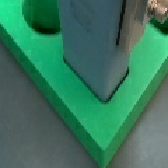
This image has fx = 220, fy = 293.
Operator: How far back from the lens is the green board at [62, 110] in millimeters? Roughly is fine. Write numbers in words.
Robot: two hundred one millimetres
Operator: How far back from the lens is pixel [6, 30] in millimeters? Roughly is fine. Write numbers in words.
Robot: two hundred fifteen millimetres
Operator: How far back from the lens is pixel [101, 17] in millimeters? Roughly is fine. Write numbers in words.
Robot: one hundred eighteen millimetres
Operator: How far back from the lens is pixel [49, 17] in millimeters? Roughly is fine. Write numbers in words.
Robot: two hundred fifty-two millimetres
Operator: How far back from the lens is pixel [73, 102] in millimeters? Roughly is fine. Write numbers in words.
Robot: one hundred eighty-one millimetres
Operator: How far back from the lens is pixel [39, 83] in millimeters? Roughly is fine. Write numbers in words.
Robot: two hundred eighteen millimetres
